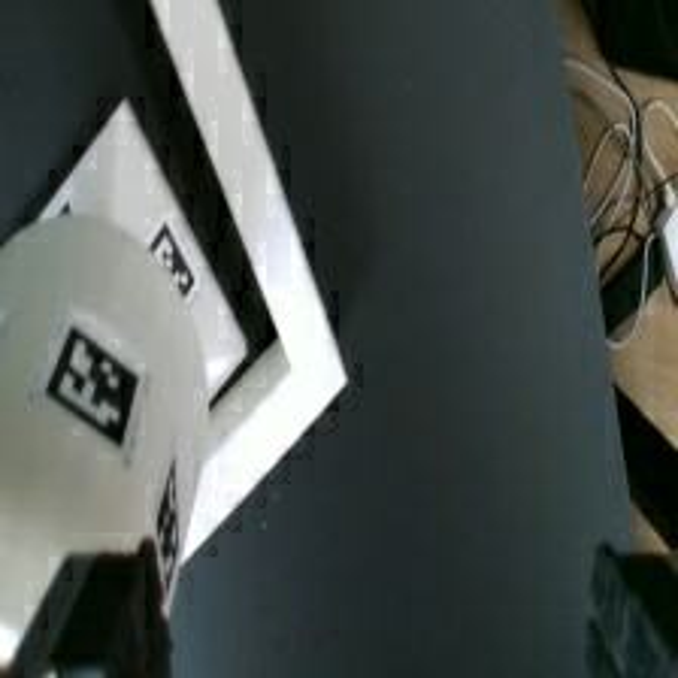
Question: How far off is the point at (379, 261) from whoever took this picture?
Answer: ~0.257 metres.

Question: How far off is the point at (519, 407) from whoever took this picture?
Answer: ~0.297 metres.

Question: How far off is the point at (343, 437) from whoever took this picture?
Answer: ~0.275 metres.

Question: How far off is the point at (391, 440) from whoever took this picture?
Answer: ~0.283 metres.

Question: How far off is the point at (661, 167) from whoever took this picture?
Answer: ~1.281 metres.

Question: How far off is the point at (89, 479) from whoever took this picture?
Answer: ~0.119 metres.

